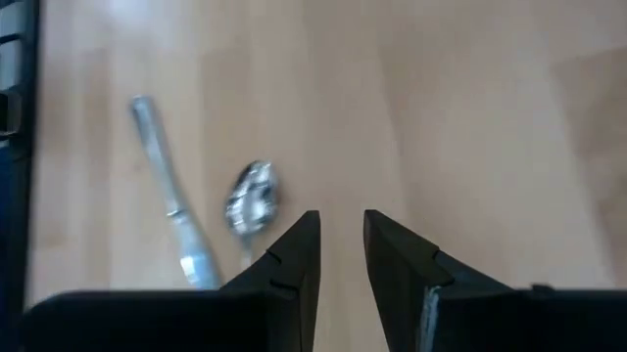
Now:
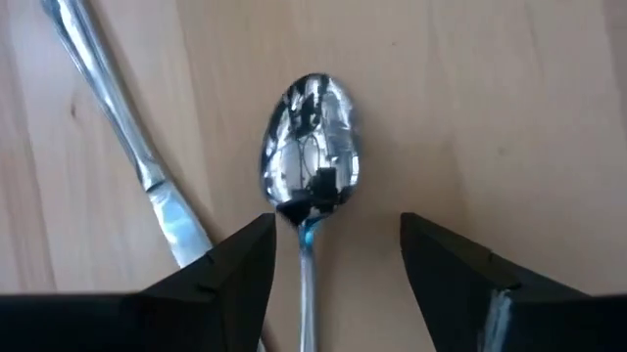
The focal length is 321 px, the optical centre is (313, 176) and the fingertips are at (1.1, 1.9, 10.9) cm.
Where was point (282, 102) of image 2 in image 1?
[244, 172]
